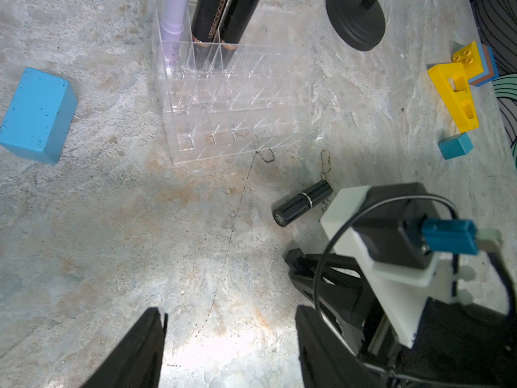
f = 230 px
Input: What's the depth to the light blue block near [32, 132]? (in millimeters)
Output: 158 mm
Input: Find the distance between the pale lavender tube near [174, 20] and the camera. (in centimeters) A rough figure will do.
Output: 16 cm
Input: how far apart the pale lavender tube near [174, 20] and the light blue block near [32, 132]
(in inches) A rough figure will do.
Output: 5 in
